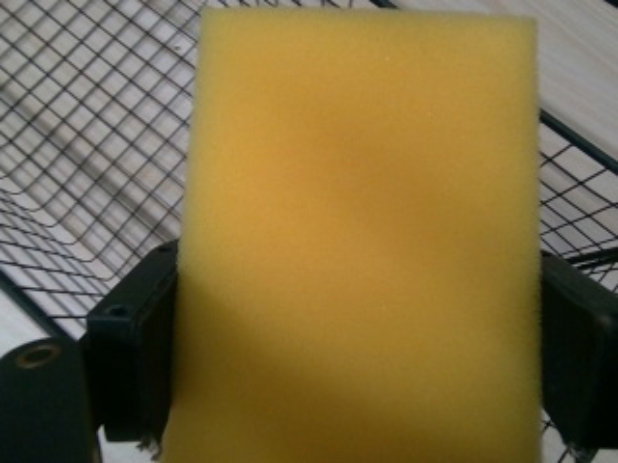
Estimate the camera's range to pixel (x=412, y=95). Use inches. 3.0 in
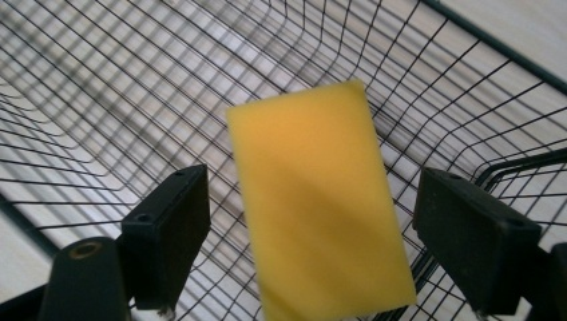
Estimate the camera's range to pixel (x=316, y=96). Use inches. 5.5 in
